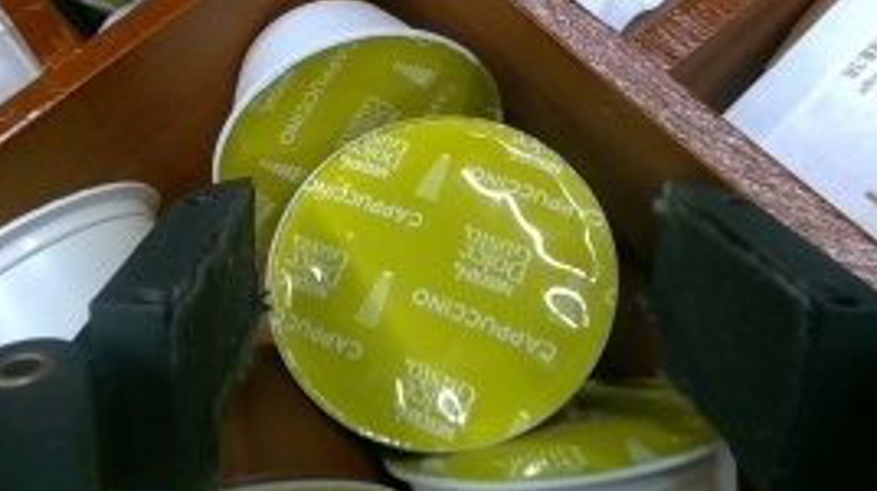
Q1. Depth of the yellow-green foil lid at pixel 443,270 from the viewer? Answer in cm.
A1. It's about 10.3 centimeters away.

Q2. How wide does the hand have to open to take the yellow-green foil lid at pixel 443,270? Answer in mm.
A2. 44 millimeters, roughly.

